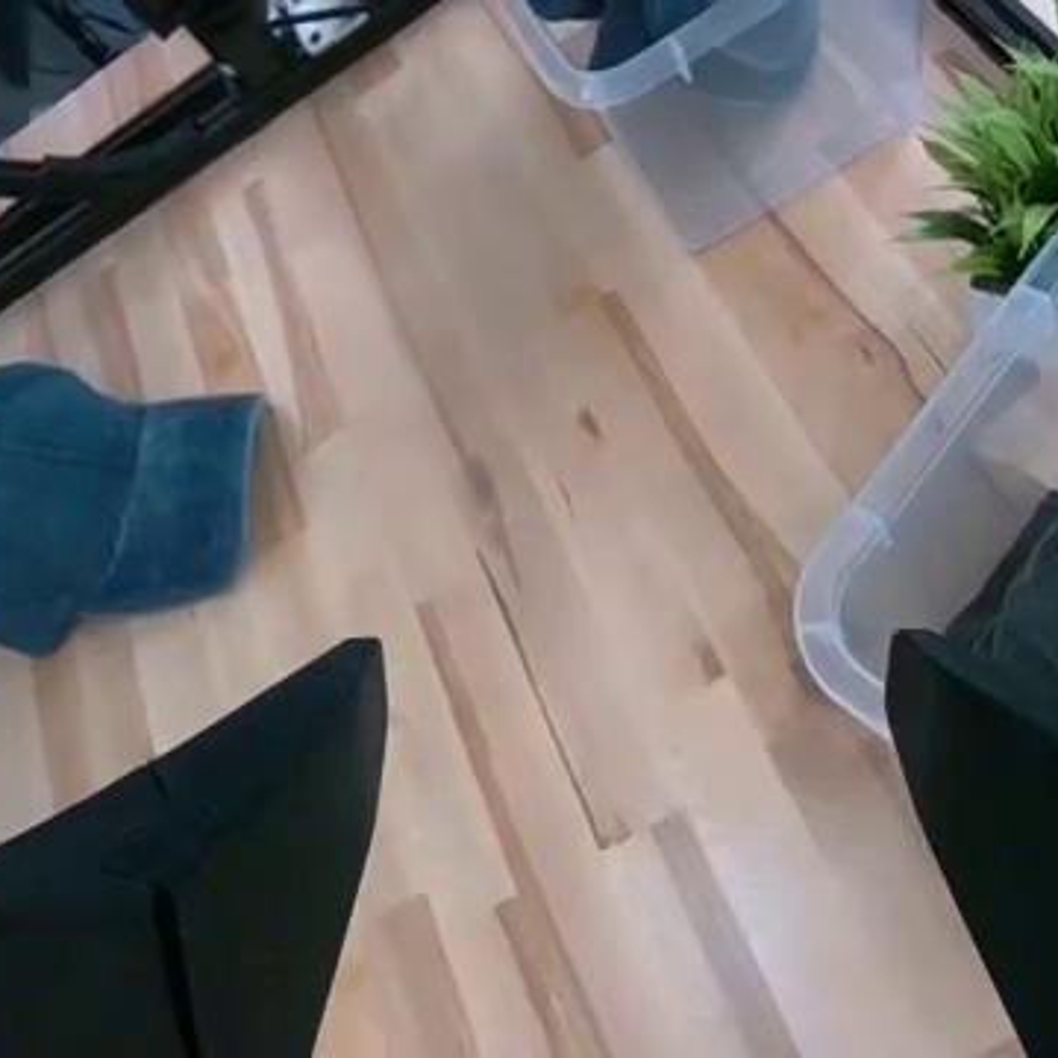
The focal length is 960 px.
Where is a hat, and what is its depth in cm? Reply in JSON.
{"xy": [89, 504], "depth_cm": 53.6}
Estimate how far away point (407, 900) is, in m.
0.462
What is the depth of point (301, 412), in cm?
59.5
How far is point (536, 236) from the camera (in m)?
0.577
